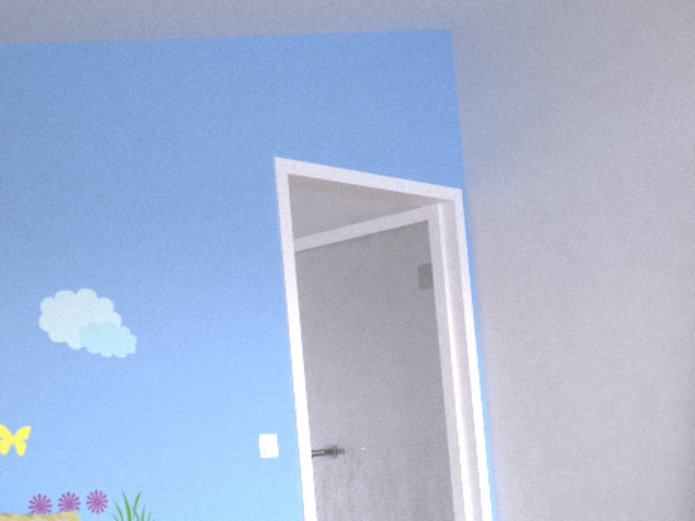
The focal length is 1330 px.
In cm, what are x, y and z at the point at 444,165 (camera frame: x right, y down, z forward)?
(40, -39, 559)

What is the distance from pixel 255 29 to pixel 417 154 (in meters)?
0.95

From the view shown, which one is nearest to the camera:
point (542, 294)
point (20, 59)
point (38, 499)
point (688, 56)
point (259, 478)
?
point (38, 499)

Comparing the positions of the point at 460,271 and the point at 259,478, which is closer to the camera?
the point at 259,478

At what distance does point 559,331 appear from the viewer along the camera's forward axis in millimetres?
5253

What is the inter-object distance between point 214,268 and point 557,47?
173cm

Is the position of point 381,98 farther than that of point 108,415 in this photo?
Yes

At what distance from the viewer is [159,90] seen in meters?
4.61

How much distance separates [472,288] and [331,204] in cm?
96

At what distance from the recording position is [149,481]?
4.27m

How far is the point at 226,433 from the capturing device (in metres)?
4.53

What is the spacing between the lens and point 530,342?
5.35 m

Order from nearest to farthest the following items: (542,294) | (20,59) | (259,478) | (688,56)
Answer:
(20,59) < (259,478) < (688,56) < (542,294)

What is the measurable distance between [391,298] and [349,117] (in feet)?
2.93

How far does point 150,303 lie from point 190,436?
454mm

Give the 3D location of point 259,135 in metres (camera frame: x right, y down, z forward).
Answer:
(-0.31, -0.44, 4.89)

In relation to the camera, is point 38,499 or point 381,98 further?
point 381,98

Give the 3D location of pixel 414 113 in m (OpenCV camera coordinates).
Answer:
(0.28, -0.60, 5.51)

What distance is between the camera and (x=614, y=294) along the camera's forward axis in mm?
5075

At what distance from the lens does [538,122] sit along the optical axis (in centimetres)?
541

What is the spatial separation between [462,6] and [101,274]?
190cm

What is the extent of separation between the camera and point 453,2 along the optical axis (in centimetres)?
518

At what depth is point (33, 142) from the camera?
4.23 meters
